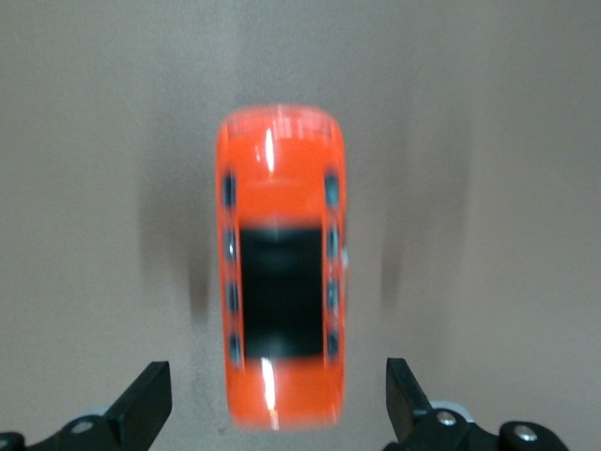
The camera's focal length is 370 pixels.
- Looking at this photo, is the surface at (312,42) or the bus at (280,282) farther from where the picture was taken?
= surface at (312,42)
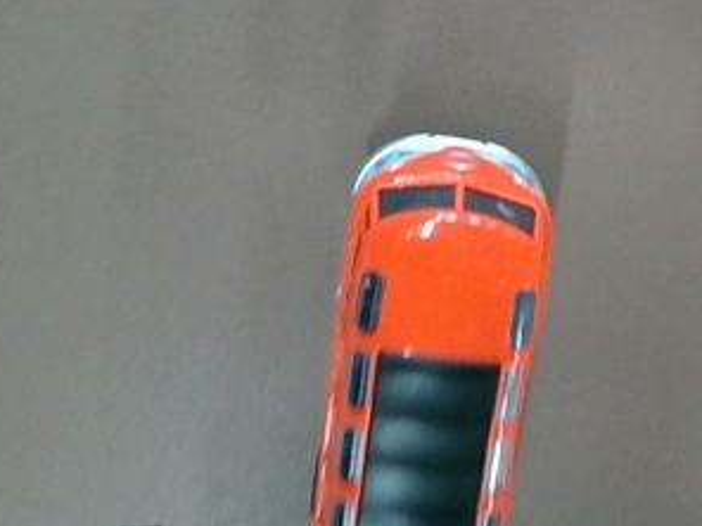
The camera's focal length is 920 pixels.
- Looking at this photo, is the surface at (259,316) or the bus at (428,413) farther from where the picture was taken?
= surface at (259,316)
